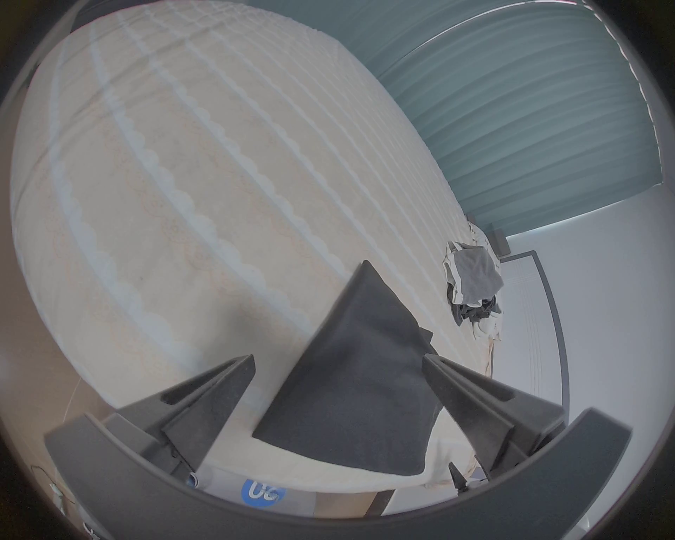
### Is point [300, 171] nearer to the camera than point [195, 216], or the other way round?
point [195, 216]

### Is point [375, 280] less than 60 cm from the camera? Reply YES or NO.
YES

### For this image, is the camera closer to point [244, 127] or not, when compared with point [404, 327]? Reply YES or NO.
YES

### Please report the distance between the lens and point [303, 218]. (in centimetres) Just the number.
19.1

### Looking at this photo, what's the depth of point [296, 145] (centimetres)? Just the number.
20.8

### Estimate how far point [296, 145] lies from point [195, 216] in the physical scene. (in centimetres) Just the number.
16.1

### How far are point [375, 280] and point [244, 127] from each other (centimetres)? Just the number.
24.2

